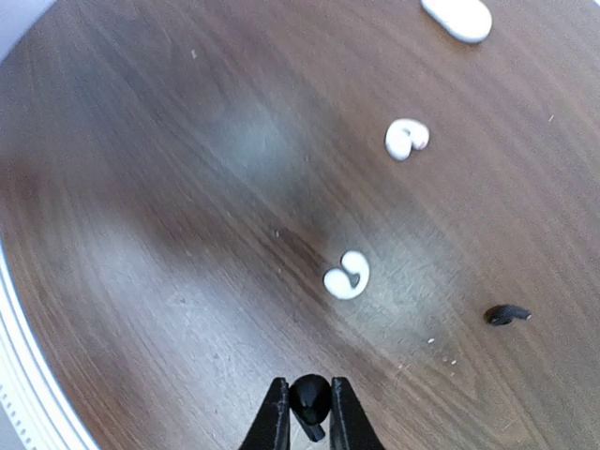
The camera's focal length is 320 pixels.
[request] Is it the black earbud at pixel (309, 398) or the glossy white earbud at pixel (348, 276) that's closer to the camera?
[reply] the black earbud
